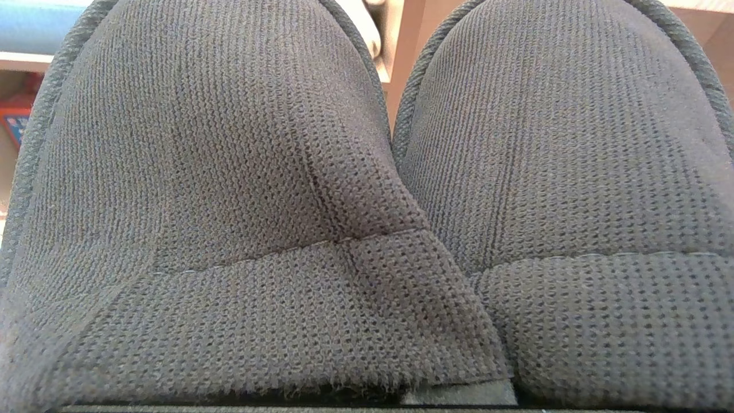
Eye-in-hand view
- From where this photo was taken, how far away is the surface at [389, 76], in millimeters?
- 675 millimeters
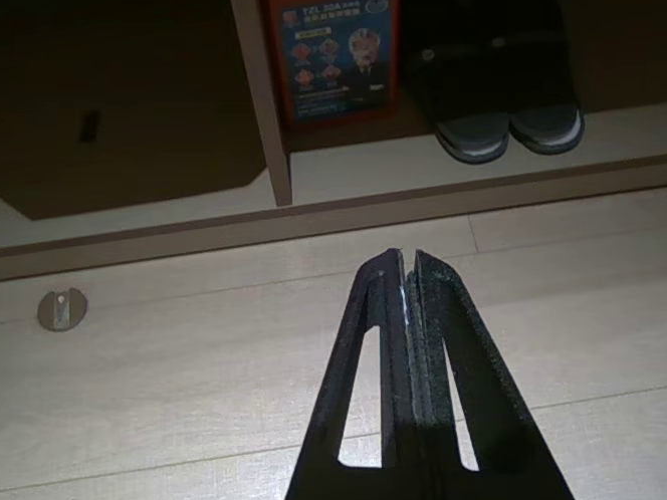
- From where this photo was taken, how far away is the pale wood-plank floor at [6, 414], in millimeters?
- 724 millimeters
